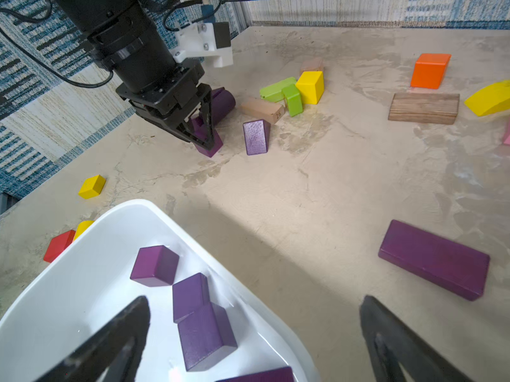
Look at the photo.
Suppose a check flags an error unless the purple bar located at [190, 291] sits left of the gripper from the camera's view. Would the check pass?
yes
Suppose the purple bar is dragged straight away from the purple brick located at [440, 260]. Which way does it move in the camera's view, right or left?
left
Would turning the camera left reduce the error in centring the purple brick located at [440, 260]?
no
